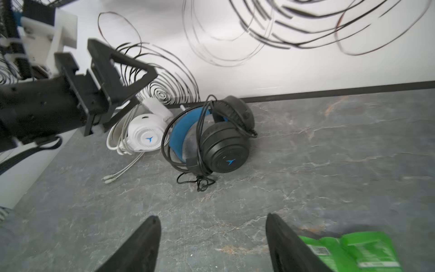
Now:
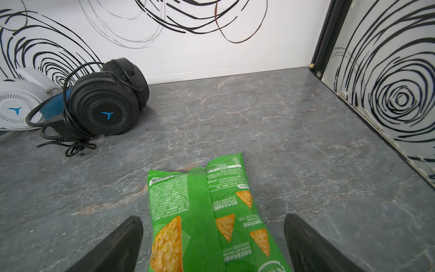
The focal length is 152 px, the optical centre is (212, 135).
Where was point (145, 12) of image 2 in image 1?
[248, 32]
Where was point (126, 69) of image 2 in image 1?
[241, 113]
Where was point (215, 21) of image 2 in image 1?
[335, 33]
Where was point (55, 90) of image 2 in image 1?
[170, 118]
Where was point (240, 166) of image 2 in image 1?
[396, 264]
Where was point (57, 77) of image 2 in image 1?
[157, 91]
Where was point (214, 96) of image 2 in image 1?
[323, 129]
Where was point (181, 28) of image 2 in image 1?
[286, 44]
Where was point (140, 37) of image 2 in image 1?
[237, 56]
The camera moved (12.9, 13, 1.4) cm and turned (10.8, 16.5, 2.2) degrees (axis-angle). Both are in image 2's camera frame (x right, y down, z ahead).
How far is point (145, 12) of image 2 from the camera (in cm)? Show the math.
Match in image 1: (248, 32)
Lens distortion: small, but non-square pixels can throw off triangulation
Depth by eye ≈ 36.6 cm
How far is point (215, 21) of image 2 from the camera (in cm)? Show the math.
Match in image 1: (335, 33)
Lens distortion: small, but non-square pixels can throw off triangulation
Depth by eye ≈ 37.3 cm
